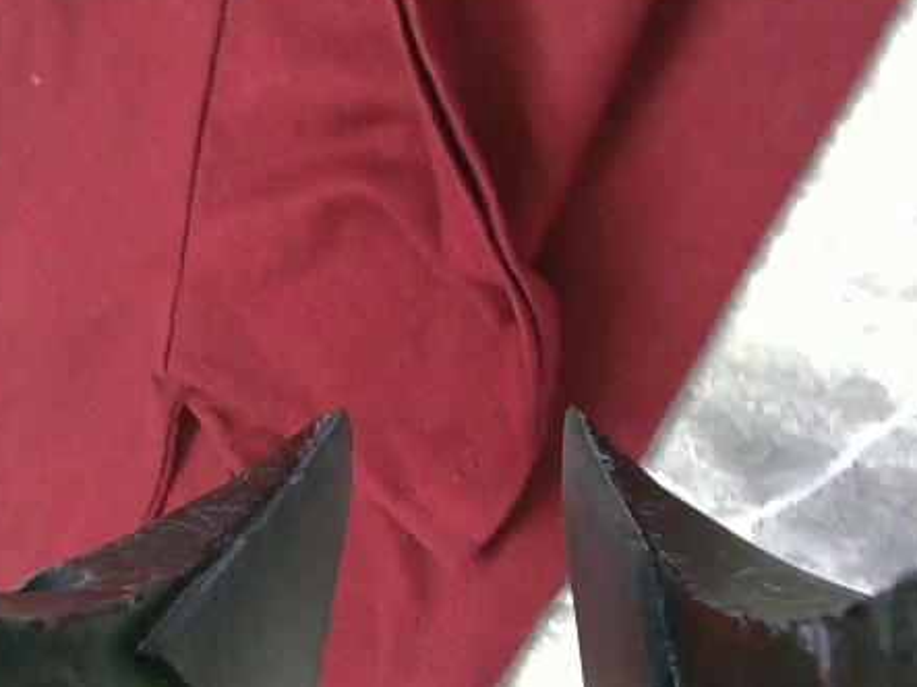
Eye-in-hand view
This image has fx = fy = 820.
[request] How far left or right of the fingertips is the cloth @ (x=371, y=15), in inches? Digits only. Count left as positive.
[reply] +0.8
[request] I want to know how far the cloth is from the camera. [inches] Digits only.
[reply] 7.3
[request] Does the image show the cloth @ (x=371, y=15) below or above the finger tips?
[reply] above
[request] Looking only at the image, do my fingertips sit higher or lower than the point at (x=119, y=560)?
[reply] higher
